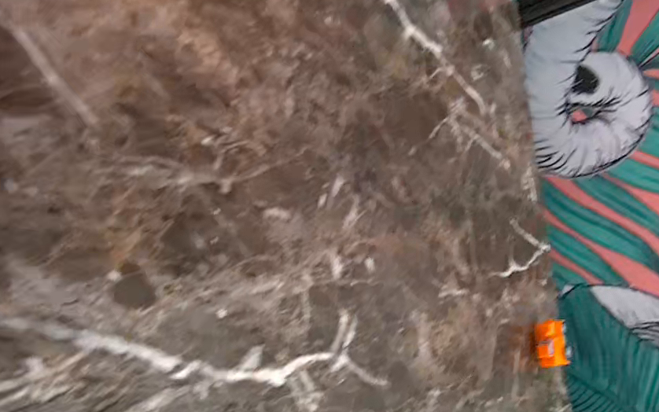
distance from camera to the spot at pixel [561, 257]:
26.3 inches
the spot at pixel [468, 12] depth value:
20.6 inches
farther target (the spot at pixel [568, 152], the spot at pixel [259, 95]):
The spot at pixel [568, 152]
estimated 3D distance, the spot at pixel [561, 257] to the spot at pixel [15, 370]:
24.9 inches
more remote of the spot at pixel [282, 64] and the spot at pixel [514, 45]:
The spot at pixel [514, 45]
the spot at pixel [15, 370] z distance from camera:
7.2 inches
